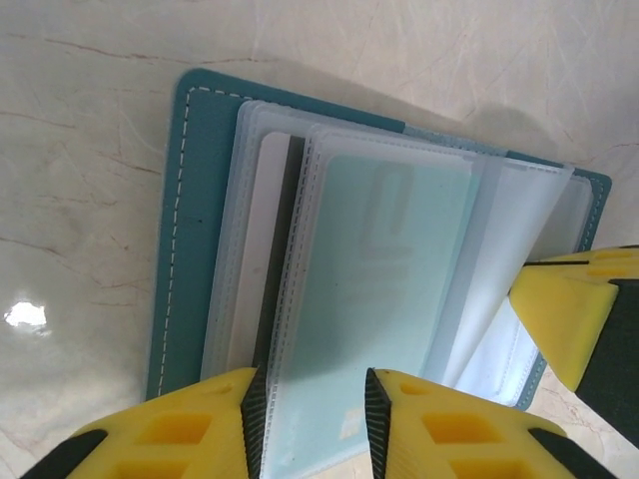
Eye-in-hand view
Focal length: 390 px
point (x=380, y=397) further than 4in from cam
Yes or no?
no
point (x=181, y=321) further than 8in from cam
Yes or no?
no
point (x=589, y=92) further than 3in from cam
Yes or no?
yes
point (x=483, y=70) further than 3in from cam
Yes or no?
yes
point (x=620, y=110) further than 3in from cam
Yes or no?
yes
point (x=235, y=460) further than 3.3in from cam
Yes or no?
no
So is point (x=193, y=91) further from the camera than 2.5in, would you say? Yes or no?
yes
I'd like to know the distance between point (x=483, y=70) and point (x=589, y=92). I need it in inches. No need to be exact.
2
